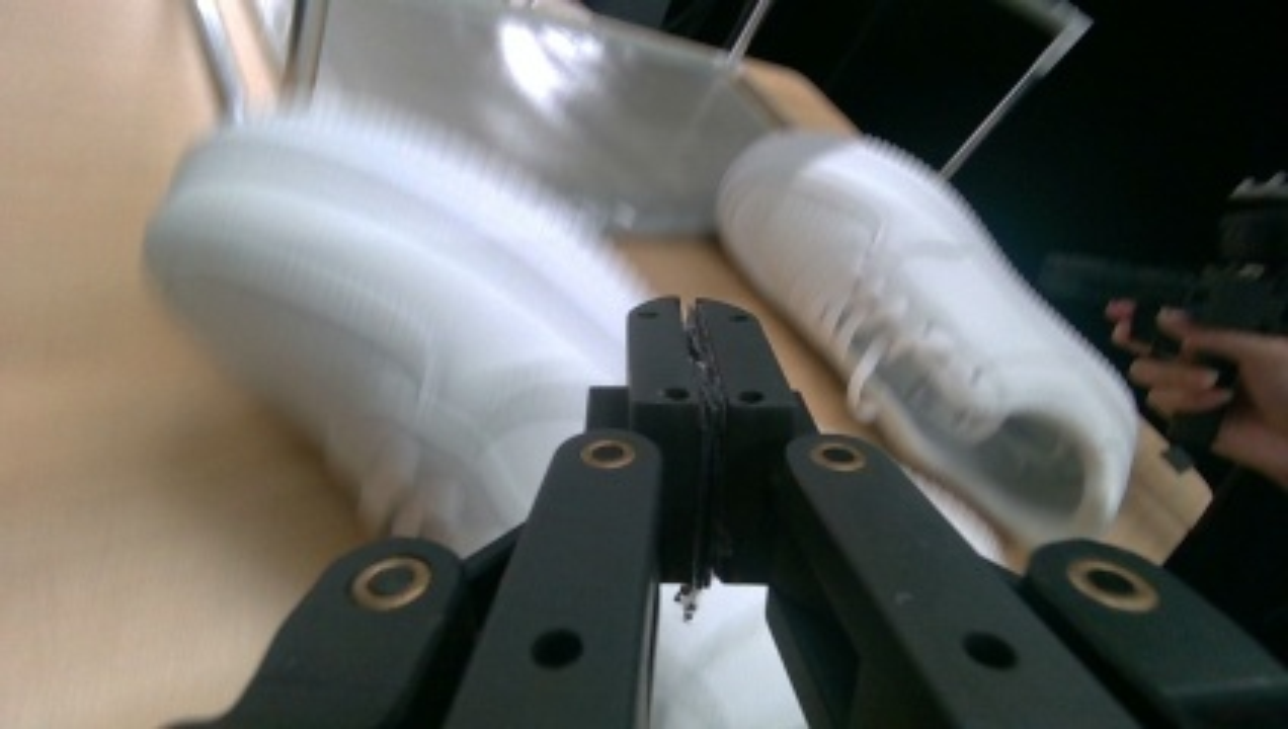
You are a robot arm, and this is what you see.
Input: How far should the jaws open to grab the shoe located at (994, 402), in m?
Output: About 0.120m across.
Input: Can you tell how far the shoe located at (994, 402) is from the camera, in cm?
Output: Close to 31.0cm.
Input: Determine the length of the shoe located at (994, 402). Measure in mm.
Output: Best guess, 266mm.
